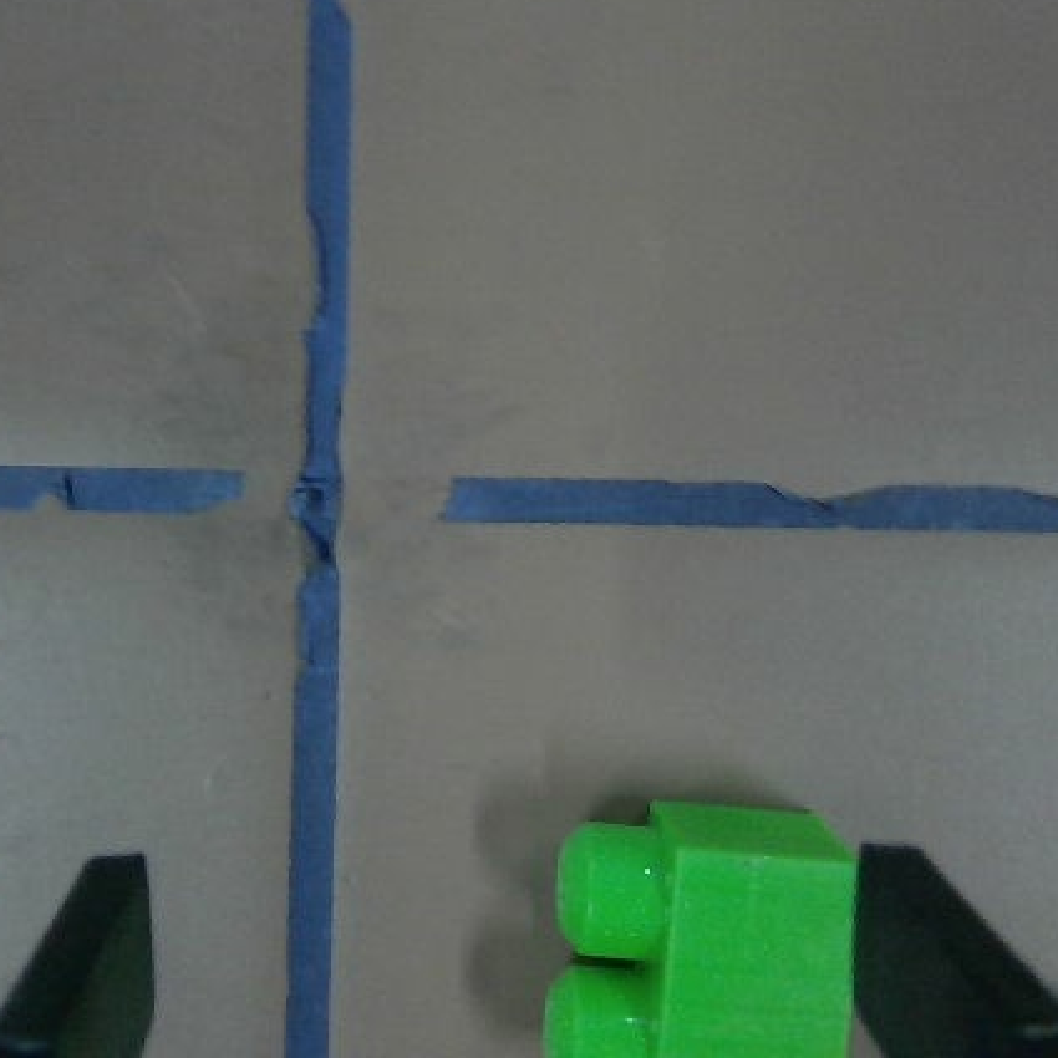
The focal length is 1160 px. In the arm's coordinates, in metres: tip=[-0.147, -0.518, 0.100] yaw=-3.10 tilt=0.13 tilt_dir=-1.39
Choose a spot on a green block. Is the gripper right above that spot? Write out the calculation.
Green block: at (718, 907)
Where the gripper would land: (473, 723)
Gap right in the picture ≈ 0.048 m
Gap up in the picture ≈ -0.031 m
Picture right, in the arm's axes = (cos(yaw), sin(yaw)) = (cos(-3.10), sin(-3.10)) = (-0.999, -0.042)
Picture up, in the arm's axes = (-sin(yaw), cos(yaw)) = (0.042, -0.999)
Move = gap right × picture right + gap up × picture up = 0.048 × (-0.999, -0.042) + (-0.031) × (0.042, -0.999) = (-0.049, 0.029) m
Target = tip + move = (-0.147, -0.518) + (-0.049, 0.029) = (-0.196, -0.489) m
Length of the move = √((-0.049)² + 0.029²) = 0.057 m
Lined up (within 0.02 m)? 0.057 ≥ 0.02, so no
